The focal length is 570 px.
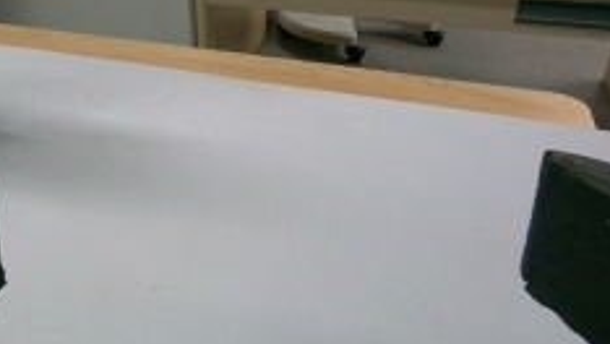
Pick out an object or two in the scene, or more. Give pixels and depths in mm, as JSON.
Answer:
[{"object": "table", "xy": [243, 212], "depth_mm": 300}]

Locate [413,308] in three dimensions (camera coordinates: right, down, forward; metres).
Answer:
(0.044, 0.057, 0.252)

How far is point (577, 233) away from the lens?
9.1 cm

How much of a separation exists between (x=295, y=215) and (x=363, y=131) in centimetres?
10.0

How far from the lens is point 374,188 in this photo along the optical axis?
324mm

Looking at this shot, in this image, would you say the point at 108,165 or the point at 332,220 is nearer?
the point at 332,220

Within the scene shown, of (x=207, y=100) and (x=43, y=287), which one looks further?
(x=207, y=100)

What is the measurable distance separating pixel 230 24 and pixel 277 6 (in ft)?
0.960

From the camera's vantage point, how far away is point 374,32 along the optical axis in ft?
7.317

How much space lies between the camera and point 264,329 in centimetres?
23.7

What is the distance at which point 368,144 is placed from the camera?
365mm

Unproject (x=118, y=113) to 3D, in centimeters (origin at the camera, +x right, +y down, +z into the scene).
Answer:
(-13.2, -4.1, 38.5)

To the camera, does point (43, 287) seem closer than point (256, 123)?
Yes

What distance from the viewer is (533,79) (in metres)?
1.953

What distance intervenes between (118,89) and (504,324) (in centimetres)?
30.4

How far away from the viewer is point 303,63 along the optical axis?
1.700 feet

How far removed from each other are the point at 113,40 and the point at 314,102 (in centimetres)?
26.5

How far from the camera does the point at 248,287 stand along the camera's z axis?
255 mm
